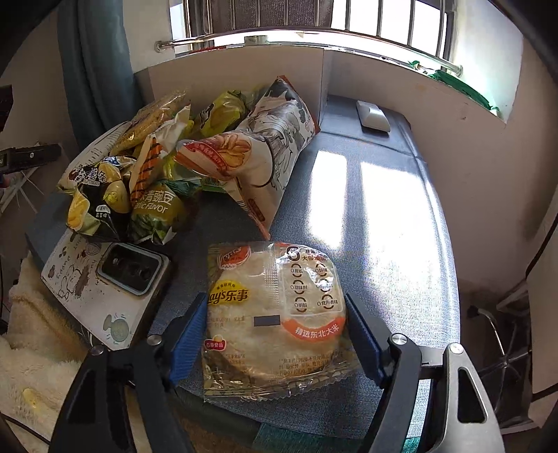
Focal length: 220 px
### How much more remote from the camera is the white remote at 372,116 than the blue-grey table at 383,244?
0.117 m

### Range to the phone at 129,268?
0.124 m

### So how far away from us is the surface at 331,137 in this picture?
0.251 m

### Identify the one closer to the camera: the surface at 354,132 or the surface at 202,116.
the surface at 202,116

